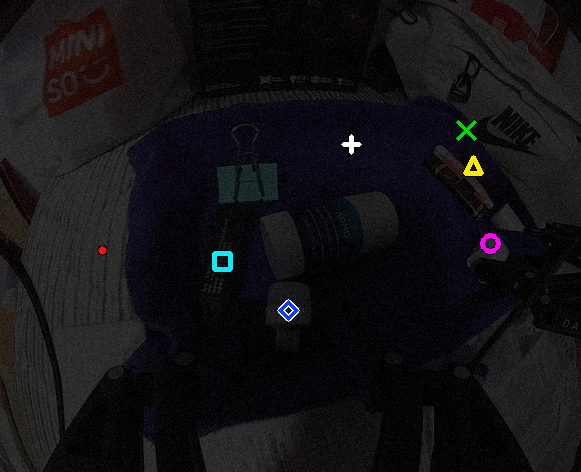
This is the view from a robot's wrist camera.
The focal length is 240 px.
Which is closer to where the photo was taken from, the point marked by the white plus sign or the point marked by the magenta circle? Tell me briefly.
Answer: The point marked by the magenta circle sits closer.
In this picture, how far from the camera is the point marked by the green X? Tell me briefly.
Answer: 21.0 cm or so.
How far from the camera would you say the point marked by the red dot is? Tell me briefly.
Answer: 14.6 cm or so.
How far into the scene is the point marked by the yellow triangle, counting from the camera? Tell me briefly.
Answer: Close to 21.3 cm.
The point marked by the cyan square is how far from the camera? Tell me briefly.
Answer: Its depth is about 13.3 cm.
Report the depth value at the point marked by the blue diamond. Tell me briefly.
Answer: It's 11.1 cm away.
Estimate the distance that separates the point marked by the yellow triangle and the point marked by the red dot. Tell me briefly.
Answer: The distance is about 38.0 cm.
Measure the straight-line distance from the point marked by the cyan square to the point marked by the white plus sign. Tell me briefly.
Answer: 15.8 cm or so.
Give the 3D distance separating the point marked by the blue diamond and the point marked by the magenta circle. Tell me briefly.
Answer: About 16.3 cm, straight-line.
